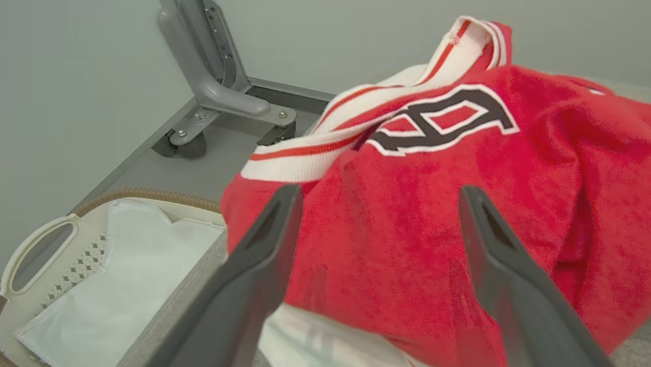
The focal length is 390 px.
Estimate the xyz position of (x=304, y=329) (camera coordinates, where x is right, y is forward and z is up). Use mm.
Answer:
(-7, 140, -52)

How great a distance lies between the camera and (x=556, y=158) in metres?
0.132

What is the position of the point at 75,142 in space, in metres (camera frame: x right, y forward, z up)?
(-0.366, 0.600, 0.061)

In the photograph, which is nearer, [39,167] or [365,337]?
[365,337]

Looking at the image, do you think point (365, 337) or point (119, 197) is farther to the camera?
point (119, 197)

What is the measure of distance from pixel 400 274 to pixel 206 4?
2.268ft

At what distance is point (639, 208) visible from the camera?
10.9 centimetres

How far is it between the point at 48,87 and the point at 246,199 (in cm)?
52.7

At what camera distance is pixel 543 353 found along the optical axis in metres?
0.060

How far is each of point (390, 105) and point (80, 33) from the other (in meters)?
0.571

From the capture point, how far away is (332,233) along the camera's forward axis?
12.8 centimetres

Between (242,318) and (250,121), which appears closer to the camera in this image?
(242,318)

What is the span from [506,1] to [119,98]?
58.6 centimetres

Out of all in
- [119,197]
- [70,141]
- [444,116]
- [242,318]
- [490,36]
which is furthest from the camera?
[70,141]

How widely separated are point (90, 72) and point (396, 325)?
0.625 metres

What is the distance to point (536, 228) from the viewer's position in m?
0.125

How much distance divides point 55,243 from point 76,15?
0.307 m

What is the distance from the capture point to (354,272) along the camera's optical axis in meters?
0.121

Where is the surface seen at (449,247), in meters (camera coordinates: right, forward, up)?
(0.041, 0.123, -0.021)

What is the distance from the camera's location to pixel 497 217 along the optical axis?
0.285ft

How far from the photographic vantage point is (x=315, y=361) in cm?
13.9

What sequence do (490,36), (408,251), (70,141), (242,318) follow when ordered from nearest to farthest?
1. (242,318)
2. (408,251)
3. (490,36)
4. (70,141)

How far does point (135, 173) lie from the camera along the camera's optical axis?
75.2 cm
